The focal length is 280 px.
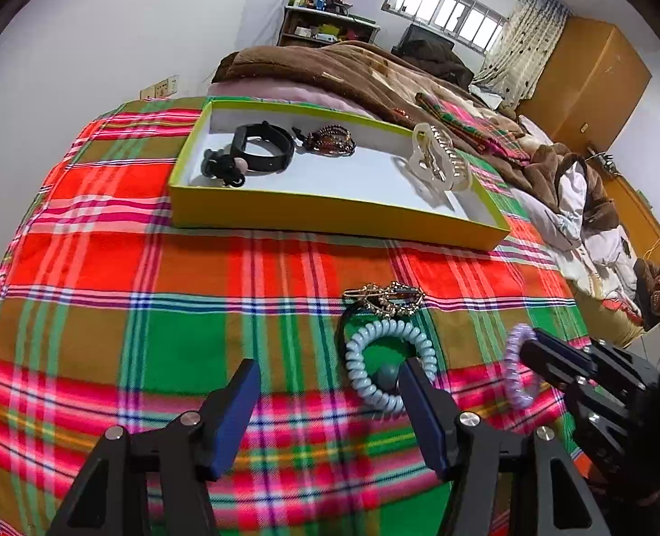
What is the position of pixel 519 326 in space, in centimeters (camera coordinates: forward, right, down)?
(13.6, 11.5, 3.3)

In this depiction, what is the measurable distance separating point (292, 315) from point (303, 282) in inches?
0.91

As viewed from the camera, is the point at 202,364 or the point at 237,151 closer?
the point at 202,364

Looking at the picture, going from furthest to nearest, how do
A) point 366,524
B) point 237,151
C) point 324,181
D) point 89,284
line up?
point 324,181
point 237,151
point 89,284
point 366,524

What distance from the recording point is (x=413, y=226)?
19.5cm

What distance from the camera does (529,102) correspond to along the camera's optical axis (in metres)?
1.709

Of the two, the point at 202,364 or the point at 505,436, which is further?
the point at 202,364

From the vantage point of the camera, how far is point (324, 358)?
0.138 m

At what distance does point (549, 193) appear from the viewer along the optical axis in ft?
2.002

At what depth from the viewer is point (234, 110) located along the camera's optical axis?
0.761ft

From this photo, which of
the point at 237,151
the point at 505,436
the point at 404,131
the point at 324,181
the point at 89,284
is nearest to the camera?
the point at 505,436

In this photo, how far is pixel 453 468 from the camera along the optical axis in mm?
56

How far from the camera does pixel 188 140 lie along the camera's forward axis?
166 millimetres

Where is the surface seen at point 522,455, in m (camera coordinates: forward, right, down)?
(0.054, 0.060, 0.055)

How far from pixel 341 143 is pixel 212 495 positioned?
11.09 inches

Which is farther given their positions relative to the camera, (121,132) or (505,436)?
(121,132)

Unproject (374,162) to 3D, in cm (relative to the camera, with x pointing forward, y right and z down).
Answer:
(27.0, 4.5, -10.9)

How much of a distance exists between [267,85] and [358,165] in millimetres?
298

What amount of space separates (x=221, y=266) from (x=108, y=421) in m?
0.107

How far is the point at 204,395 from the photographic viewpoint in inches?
4.30

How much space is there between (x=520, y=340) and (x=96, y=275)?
0.838ft

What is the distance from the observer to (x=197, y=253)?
0.153 meters

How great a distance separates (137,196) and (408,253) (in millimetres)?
208
